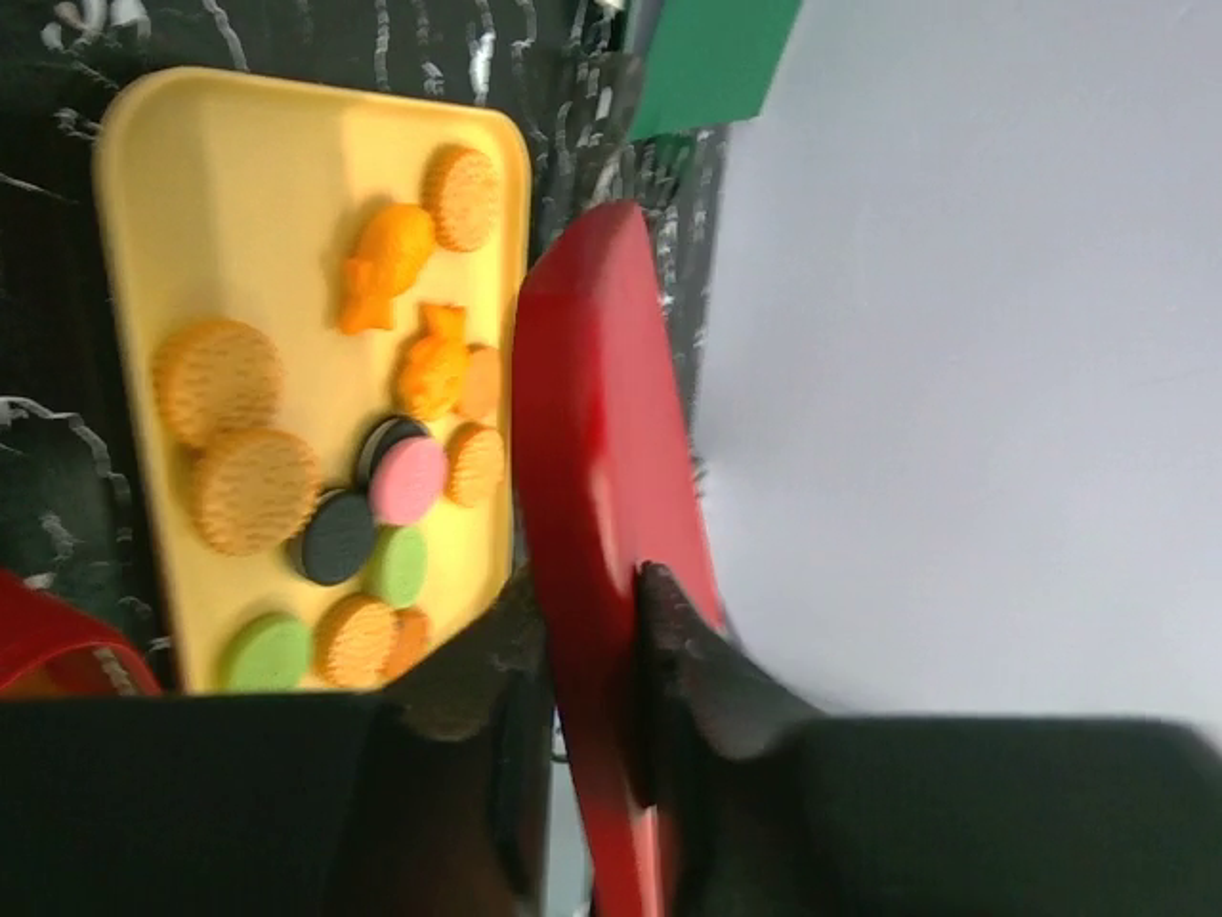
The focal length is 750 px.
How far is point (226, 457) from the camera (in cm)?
25.8
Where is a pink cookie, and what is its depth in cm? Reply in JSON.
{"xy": [409, 478], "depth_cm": 36.1}
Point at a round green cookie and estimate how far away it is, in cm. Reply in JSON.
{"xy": [270, 654], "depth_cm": 32.0}
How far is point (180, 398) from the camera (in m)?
0.248
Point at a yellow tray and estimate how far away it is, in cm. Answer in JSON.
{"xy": [239, 182], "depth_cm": 25.8}
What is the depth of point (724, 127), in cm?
67.7
